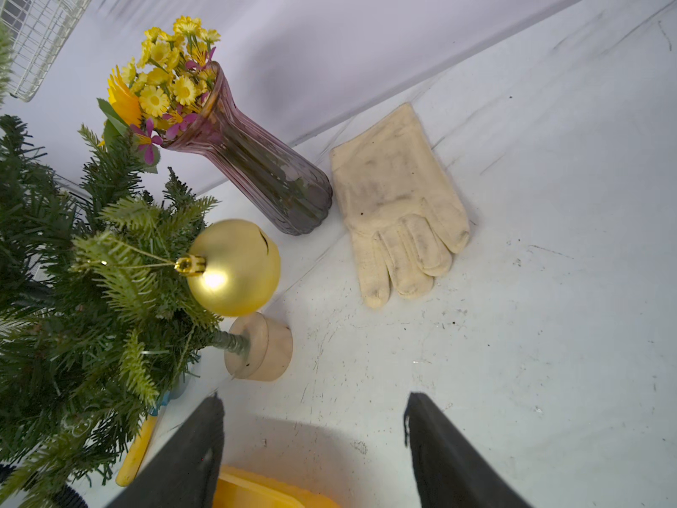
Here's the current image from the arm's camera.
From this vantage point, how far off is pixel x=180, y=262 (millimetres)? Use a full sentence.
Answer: Seen from the camera, pixel x=180, y=262 lies at a depth of 175 millimetres.
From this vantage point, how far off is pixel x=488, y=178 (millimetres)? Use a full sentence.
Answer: Seen from the camera, pixel x=488, y=178 lies at a depth of 321 millimetres.
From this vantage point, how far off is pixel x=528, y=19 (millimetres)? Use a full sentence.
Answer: Seen from the camera, pixel x=528, y=19 lies at a depth of 375 millimetres.
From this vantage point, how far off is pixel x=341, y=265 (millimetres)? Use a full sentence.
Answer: Seen from the camera, pixel x=341, y=265 lies at a depth of 376 millimetres.
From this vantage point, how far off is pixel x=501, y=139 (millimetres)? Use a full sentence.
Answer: Seen from the camera, pixel x=501, y=139 lies at a depth of 330 millimetres.
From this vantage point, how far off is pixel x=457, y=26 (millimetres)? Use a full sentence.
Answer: Seen from the camera, pixel x=457, y=26 lies at a depth of 391 millimetres.
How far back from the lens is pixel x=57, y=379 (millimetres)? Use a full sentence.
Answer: In this image, the depth of pixel x=57, y=379 is roughly 180 millimetres.
